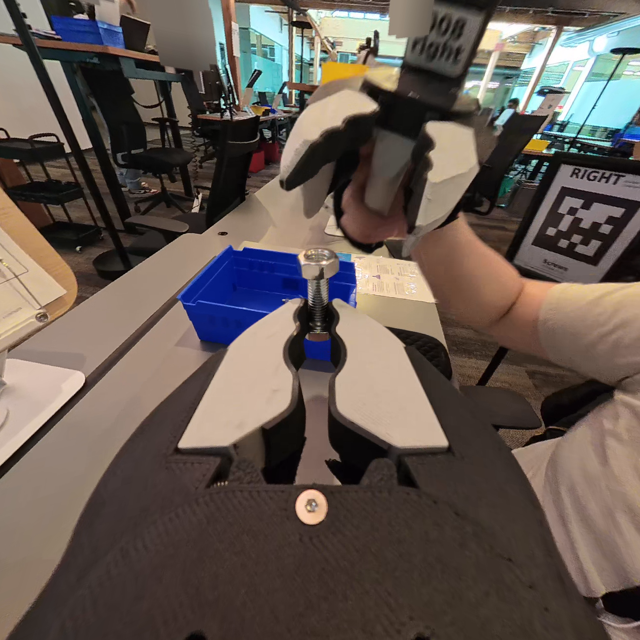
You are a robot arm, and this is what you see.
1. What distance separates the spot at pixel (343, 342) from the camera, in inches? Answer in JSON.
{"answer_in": 3.8}
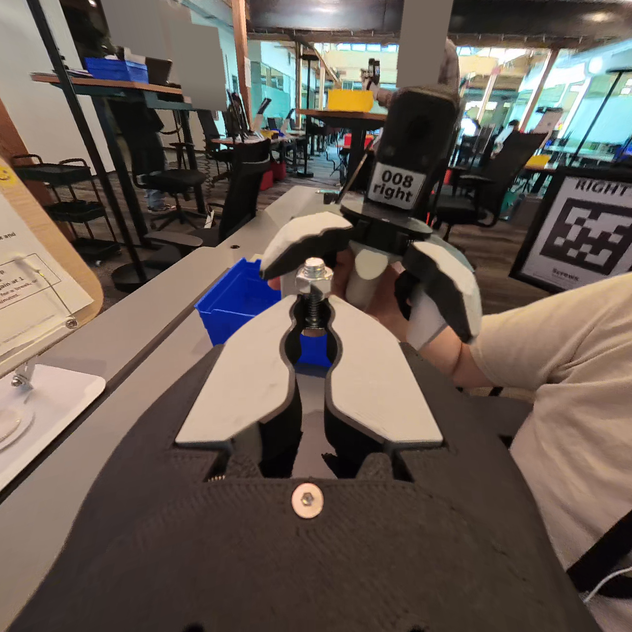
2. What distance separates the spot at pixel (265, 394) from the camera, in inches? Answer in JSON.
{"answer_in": 3.0}
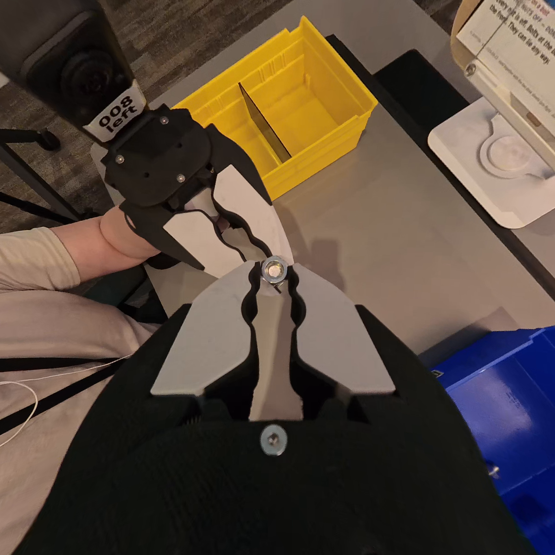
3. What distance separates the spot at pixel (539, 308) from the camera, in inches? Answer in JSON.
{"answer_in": 14.3}
